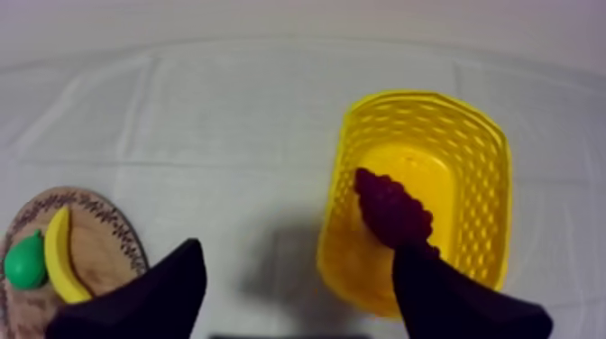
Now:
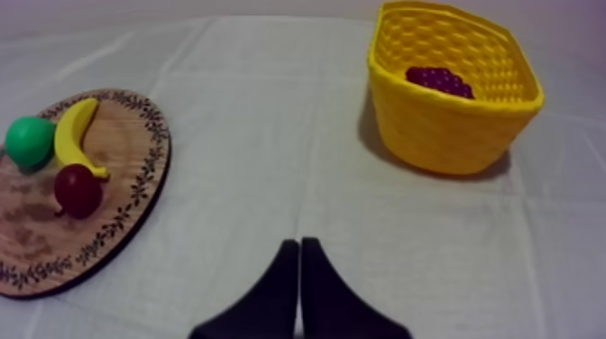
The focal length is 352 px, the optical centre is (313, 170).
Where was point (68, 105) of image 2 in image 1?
[42, 205]
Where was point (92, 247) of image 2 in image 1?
out of view
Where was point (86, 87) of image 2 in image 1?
[51, 173]
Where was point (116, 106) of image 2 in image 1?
[87, 214]
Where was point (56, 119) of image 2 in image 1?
[37, 224]
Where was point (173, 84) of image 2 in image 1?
[133, 176]
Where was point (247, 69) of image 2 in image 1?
[204, 151]
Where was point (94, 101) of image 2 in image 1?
[66, 207]
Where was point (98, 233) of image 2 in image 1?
out of view
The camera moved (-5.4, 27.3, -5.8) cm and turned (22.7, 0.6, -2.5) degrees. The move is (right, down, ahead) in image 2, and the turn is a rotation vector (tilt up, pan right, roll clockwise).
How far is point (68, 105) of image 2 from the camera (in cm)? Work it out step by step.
In image 1: (42, 205)
Lens distortion: too large to triangulate
Depth by eye ≈ 40.3 cm
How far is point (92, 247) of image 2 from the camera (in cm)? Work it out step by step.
In image 1: out of view, so can't triangulate
Depth by eye ≈ 26.4 cm
